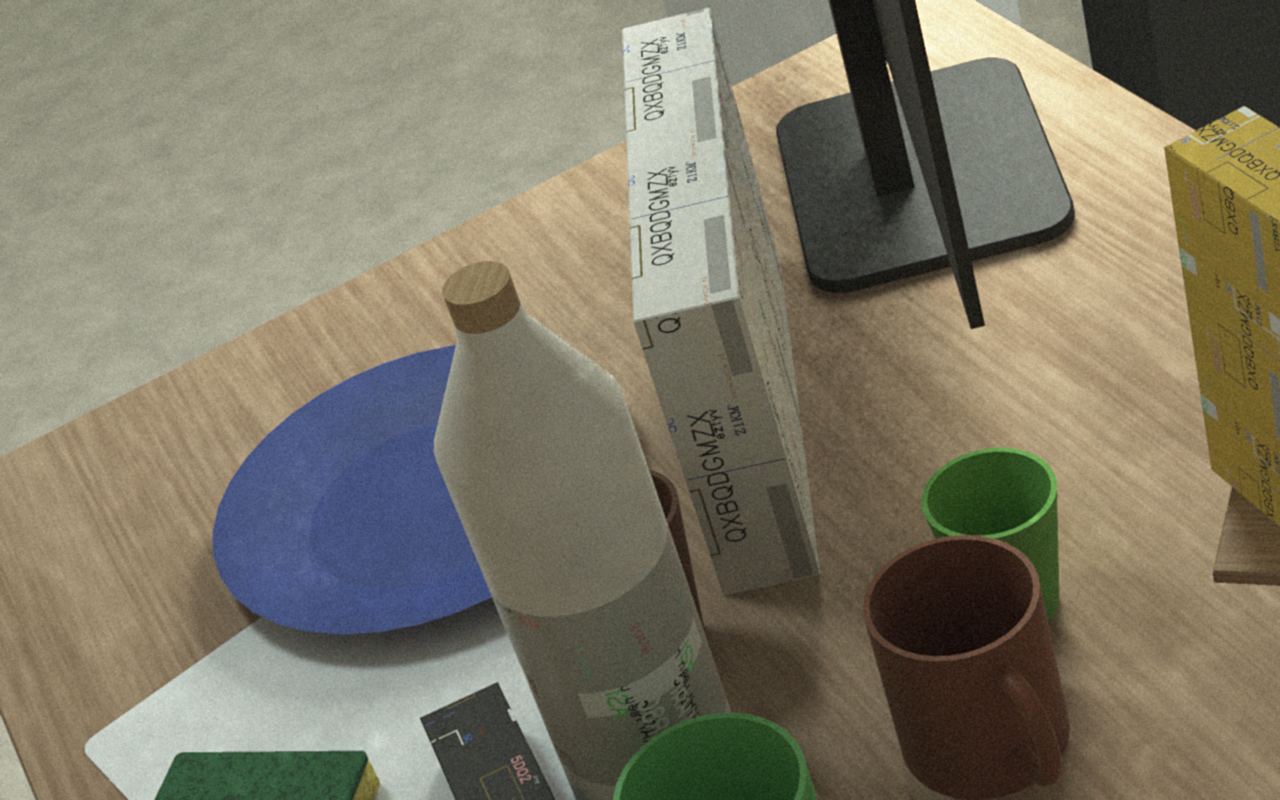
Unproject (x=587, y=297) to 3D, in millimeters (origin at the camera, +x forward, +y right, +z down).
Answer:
(1521, -34, -67)

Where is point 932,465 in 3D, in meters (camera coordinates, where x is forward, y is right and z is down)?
(1.305, 0.163, 0.037)

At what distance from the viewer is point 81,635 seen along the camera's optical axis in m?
1.385

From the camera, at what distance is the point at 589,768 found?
3.675ft

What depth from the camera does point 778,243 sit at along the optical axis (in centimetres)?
151.2

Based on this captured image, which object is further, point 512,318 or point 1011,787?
point 1011,787

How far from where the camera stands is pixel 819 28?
2383 millimetres

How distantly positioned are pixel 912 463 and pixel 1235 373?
0.298 metres

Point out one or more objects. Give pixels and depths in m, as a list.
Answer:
- mug (979, 694): 1.066 m
- monitor (880, 179): 1.498 m

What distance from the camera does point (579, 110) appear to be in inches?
132.32

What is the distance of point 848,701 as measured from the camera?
1.182 metres

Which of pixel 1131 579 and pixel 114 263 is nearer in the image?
pixel 1131 579

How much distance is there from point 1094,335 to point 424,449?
1.338ft

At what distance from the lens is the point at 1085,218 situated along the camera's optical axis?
4.747ft

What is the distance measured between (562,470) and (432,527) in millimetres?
379

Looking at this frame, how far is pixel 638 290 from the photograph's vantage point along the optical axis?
117.2 cm

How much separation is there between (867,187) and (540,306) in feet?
0.741

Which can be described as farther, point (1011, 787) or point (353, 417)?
point (353, 417)
